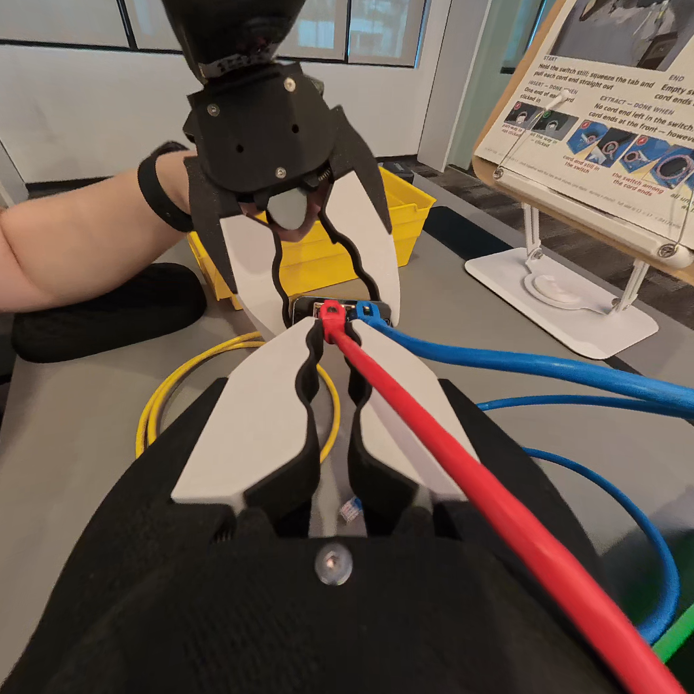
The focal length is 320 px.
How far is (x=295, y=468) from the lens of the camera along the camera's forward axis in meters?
0.070

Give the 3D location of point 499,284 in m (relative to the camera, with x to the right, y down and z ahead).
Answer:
(0.221, -0.090, 0.468)

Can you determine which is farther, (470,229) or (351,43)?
(351,43)

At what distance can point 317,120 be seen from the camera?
163mm

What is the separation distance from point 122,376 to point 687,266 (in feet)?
1.716

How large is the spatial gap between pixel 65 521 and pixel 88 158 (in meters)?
2.881

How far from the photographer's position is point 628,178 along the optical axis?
0.306m

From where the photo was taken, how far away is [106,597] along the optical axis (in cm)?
4.9

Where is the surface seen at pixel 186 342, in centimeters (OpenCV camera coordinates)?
(-17.4, -0.4, 34.1)

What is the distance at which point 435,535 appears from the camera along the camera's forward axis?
0.063 meters

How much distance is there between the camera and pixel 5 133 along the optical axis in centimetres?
188.2

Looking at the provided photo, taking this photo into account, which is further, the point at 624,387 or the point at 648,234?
the point at 648,234

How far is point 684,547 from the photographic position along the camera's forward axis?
238 millimetres

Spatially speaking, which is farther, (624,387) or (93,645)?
(624,387)

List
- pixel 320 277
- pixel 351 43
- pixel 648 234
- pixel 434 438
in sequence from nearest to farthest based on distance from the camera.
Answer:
pixel 434 438, pixel 648 234, pixel 320 277, pixel 351 43

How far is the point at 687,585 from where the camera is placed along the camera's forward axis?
16.1 cm

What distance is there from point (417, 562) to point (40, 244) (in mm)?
394

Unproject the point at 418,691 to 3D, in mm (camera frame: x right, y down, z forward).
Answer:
(9, 42, 40)

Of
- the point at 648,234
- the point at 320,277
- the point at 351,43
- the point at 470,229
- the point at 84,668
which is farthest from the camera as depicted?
the point at 351,43

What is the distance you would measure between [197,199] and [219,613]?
175mm

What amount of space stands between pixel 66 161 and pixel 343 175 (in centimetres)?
295.0

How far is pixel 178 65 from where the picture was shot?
2.069 metres

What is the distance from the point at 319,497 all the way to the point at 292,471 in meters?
0.198
